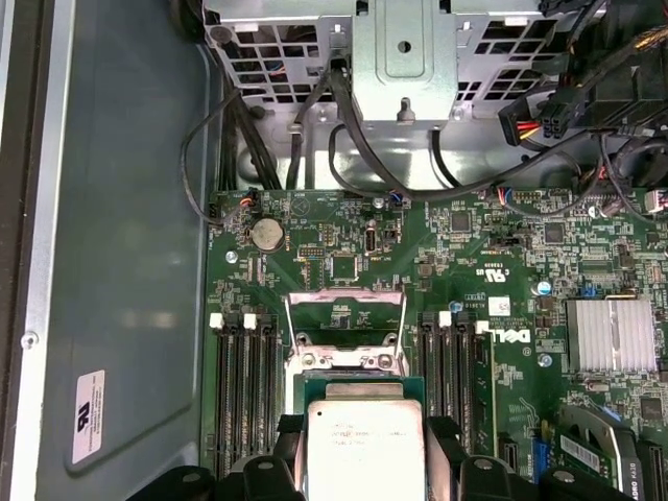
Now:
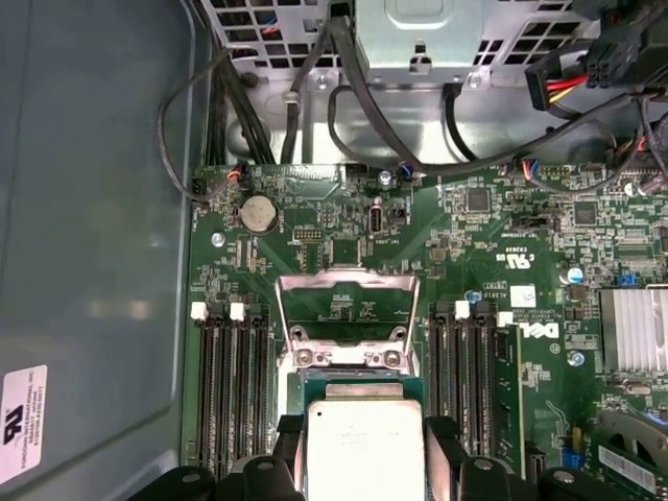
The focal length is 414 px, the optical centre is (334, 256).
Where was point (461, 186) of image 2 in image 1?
[446, 209]
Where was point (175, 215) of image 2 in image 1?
[194, 235]
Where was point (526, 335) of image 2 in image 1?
[502, 340]
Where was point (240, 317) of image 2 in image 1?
[252, 326]
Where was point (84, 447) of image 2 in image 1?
[129, 436]
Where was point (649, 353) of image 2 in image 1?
[607, 355]
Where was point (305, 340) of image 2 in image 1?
[309, 346]
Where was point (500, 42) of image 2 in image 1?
[479, 83]
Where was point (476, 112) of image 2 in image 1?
[460, 141]
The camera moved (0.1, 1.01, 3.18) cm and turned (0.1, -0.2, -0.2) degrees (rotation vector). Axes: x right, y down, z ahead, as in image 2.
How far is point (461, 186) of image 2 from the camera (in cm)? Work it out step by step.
Same point in image 1: (446, 209)
Lens distortion: small
Corrected for the turn = (446, 209) rotated by (-0.1, 0.2, 0.2) degrees = (448, 210)
Shift in y = 210 − 186 = 24 px
Pixels from centre = 210 − 256 = -46 px
Depth = (focal length × move down − pixels from centre × move ahead) / shift = (414 × 1.01 − (-46) × 3.18) / 24 = (418.14 − (-146.28)) / 24 = 564.42 / 24 = 23.5 cm
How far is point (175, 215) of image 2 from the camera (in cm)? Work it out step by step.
Same point in image 1: (194, 235)
Lens distortion: small
Corrected for the turn = (194, 235) rotated by (-0.1, 0.2, 0.2) degrees = (196, 235)
Shift in x = 196 − 175 = 21 px
Pixels from centre = 196 − 334 = -138 px
Depth = (focal length × move right − pixels from centre × move ahead) / shift = (414 × 0.1 − (-138) × 3.18) / 21 = (41.4 − (-438.84)) / 21 = 480.24 / 21 = 22.9 cm
